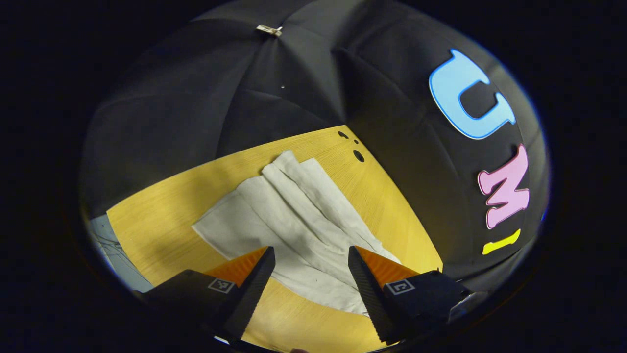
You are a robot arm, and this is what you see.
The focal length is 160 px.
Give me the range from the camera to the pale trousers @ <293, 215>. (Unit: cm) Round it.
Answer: 23 centimetres, roughly.
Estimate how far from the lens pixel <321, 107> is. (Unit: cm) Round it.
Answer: The depth is 59 centimetres.
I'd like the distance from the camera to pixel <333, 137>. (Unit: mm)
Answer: Approximately 498 millimetres.
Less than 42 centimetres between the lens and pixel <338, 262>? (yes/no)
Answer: Yes
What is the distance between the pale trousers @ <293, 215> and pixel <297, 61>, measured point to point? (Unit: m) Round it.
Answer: My estimate is 0.59 metres.
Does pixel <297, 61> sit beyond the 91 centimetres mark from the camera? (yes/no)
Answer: No
